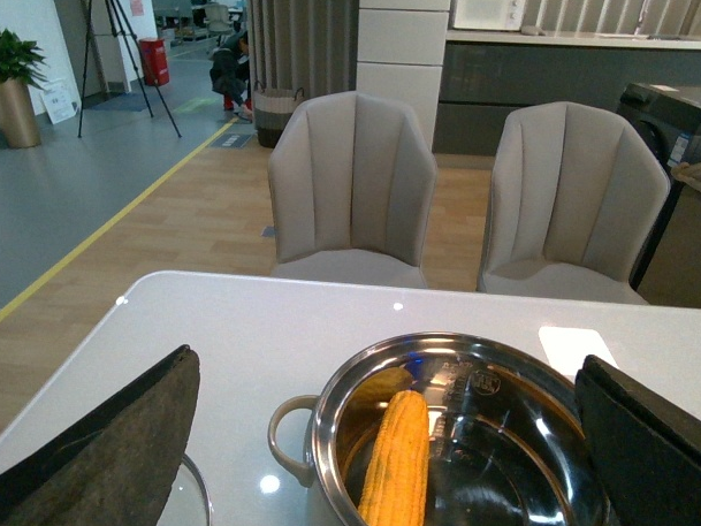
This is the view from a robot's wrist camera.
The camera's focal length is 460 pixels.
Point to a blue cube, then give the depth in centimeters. The camera can't see the blue cube from here.
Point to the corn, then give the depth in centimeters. (396, 469), 35.3 cm
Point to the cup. I'd need a view that shows the cup, and this one doesn't.
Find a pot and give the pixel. (321, 424)
